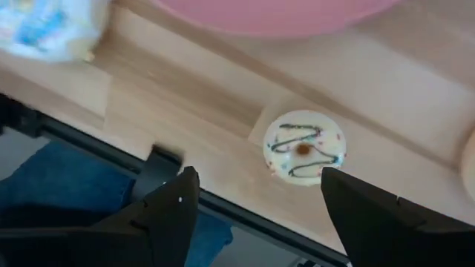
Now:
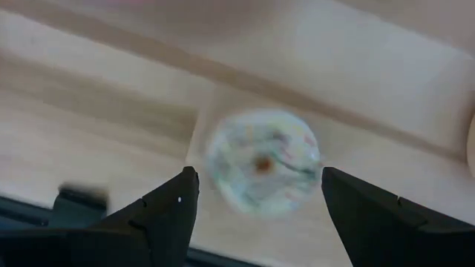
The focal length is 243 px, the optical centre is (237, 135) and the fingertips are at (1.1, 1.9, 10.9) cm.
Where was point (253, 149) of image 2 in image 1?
[298, 138]
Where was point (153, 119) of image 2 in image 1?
[230, 106]
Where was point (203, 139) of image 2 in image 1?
[264, 126]
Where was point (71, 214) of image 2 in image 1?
[157, 166]
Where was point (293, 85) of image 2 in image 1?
[334, 95]
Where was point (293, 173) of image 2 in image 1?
[325, 158]
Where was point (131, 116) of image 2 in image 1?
[215, 101]
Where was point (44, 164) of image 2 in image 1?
[145, 126]
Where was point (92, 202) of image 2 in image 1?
[173, 158]
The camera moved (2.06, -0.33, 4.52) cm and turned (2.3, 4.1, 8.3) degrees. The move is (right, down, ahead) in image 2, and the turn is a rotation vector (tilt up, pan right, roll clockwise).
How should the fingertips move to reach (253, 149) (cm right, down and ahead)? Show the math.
In image 1: (298, 138)
Lens distortion: small
Corrected for the turn = (298, 138) rotated by (-2.3, -4.1, -8.3) degrees = (280, 140)
Shift in x = 280 - 253 = 27 px
Pixels from centre = 280 - 237 = 43 px
Depth = (focal length * move right - pixels from centre * move ahead) / shift = (243 * 2.06 - 43 * 4.52) / 27 = (500.58 - 194.36) / 27 = 306.22 / 27 = 11.3 cm
Right of the camera = (x - centre x) * depth / focal length = (253 - 237) * 11.3 / 243 = 0.7 cm
Down from the camera = (y - centre y) * depth / focal length = (149 - 135) * 11.3 / 243 = 0.7 cm
Offset = (right, down, depth) - fingertips = (0.7, 0.7, 11.3) - (1.1, 1.9, 10.9) = (-0.4, -1.2, 0.4) cm
Between the fingers? maybe
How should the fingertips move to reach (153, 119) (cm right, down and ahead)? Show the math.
In image 1: (230, 106)
Lens distortion: small
Corrected for the turn = (230, 106) rotated by (-2.3, -4.1, -8.3) degrees = (209, 118)
Shift in x = 209 - 153 = 56 px
Pixels from centre = 209 - 237 = -28 px
Depth = (focal length * move right - pixels from centre * move ahead) / shift = (243 * 2.06 - (-28) * 4.52) / 56 = (500.58 - (-126.56)) / 56 = 627.14 / 56 = 11.2 cm
Right of the camera = (x - centre x) * depth / focal length = (153 - 237) * 11.2 / 243 = -3.9 cm
Down from the camera = (y - centre y) * depth / focal length = (119 - 135) * 11.2 / 243 = -0.7 cm
Offset = (right, down, depth) - fingertips = (-3.9, -0.7, 11.2) - (1.1, 1.9, 10.9) = (-5.0, -2.6, 0.3) cm
Between the fingers? no
